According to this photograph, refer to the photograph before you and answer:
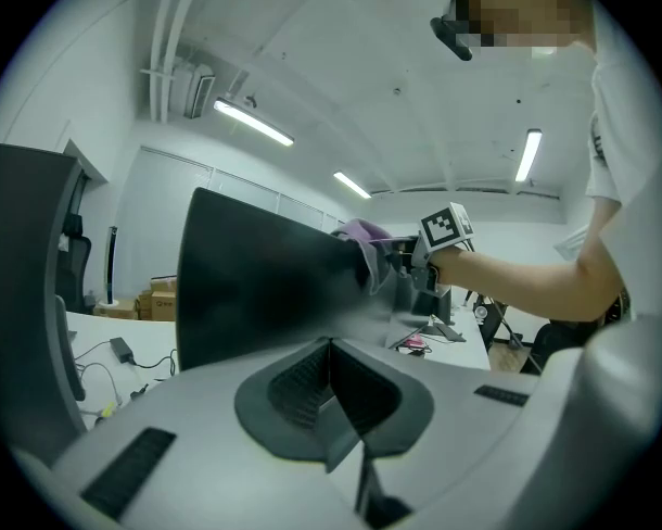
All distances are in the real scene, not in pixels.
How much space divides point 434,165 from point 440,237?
4068 mm

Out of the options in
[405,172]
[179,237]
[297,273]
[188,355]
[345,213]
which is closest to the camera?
[188,355]

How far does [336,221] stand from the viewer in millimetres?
4126

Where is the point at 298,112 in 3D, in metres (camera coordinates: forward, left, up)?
(2.147, 0.546, 2.637)

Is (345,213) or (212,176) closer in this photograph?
(212,176)

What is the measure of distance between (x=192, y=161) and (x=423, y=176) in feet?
15.62

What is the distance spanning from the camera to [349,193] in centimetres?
440.3

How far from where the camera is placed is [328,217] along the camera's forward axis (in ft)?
12.72

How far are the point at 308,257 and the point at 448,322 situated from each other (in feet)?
3.58

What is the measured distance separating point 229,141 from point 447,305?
350.8 cm

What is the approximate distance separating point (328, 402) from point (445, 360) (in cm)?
74.2

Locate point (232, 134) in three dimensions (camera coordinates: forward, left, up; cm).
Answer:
(201.8, 165.0, 218.9)

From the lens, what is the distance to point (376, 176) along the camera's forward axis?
3960 mm

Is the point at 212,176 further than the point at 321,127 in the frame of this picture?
No

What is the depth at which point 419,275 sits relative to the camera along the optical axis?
306 mm

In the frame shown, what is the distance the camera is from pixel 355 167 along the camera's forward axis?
3713mm

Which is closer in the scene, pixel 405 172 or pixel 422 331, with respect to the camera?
pixel 422 331

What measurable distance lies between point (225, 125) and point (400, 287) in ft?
11.13

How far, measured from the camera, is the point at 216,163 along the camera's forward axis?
6.440ft

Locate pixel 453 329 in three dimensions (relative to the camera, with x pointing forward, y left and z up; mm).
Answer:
(1147, -1021, -550)

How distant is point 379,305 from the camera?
16.70 inches

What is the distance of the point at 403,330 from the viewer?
64.7 centimetres

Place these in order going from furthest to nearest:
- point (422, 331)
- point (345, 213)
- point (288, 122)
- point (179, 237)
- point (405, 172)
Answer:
point (345, 213) > point (405, 172) > point (288, 122) > point (179, 237) > point (422, 331)
